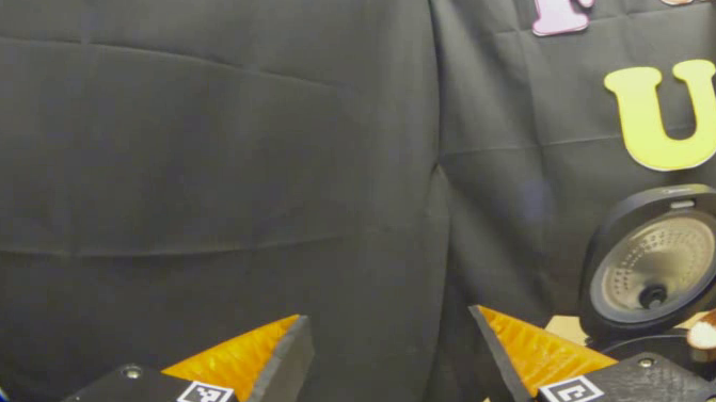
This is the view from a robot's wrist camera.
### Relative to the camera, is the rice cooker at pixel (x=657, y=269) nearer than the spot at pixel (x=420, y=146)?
yep

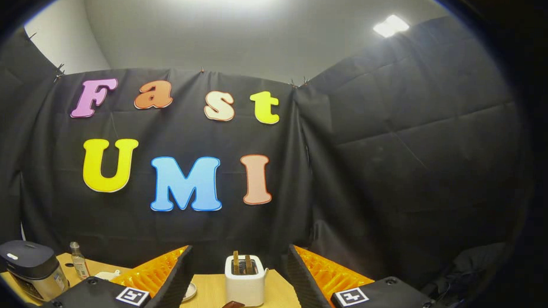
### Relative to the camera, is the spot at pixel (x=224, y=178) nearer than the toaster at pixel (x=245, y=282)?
nope

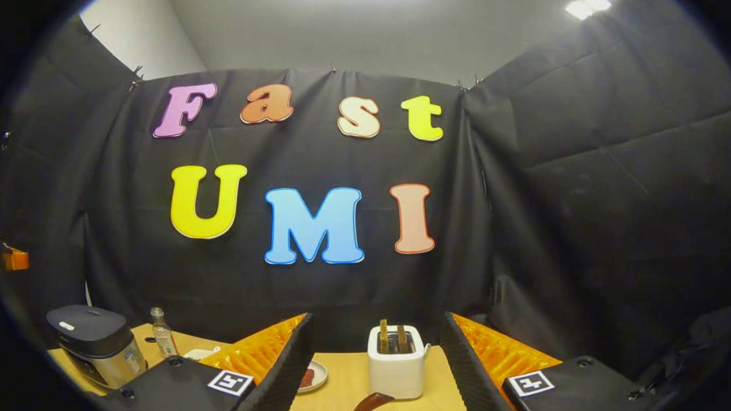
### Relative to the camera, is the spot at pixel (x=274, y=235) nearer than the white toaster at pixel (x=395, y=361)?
nope

